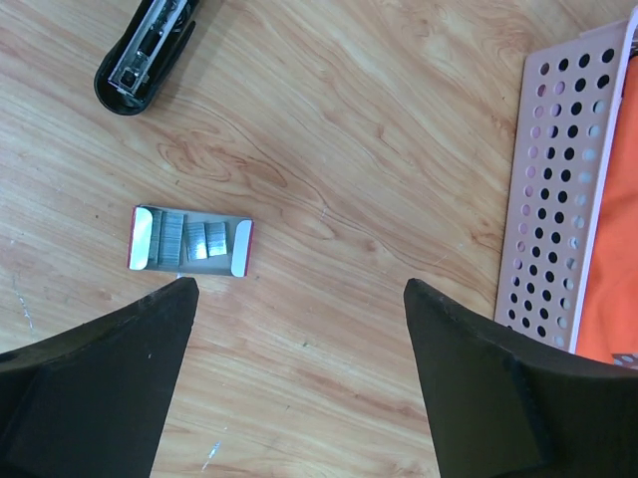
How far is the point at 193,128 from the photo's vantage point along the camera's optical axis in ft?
0.769

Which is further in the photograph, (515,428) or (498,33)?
(498,33)

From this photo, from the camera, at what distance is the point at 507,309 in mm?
329

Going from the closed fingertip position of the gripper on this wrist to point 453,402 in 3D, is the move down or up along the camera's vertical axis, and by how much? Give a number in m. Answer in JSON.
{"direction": "down", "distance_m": 0.024}

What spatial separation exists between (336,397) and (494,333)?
24.9cm

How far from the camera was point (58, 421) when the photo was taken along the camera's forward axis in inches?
2.79

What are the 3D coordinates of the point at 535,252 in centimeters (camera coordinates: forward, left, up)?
(30.0, -17.1, -1.2)

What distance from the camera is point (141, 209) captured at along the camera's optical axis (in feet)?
0.739

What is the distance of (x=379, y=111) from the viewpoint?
0.889 ft

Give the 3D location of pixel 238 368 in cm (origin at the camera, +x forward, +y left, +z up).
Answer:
(28.1, 5.6, -9.6)

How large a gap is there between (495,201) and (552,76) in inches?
3.95

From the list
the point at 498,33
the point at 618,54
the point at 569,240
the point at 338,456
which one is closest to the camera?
the point at 618,54

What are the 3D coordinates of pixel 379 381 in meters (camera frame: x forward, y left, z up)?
(0.326, -0.053, -0.123)

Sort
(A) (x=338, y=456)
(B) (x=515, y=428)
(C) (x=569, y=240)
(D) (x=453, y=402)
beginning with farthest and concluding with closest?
(A) (x=338, y=456)
(C) (x=569, y=240)
(D) (x=453, y=402)
(B) (x=515, y=428)

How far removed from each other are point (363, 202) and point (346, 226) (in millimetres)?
21

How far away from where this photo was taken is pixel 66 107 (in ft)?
0.691

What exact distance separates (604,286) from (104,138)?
331mm

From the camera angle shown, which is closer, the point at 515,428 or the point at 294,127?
the point at 515,428

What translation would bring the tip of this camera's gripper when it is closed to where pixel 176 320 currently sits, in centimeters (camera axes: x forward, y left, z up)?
(-1.9, 4.0, -0.9)

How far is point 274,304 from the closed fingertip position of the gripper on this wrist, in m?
0.135

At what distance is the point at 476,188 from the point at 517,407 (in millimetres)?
271

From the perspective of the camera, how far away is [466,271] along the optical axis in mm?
330

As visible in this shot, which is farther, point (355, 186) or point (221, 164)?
point (355, 186)

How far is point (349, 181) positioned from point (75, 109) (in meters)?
0.172

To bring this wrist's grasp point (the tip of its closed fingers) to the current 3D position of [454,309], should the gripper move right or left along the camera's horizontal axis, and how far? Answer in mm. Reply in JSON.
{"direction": "right", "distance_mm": 46}

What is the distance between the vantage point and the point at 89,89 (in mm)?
212

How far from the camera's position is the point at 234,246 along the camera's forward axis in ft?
0.818
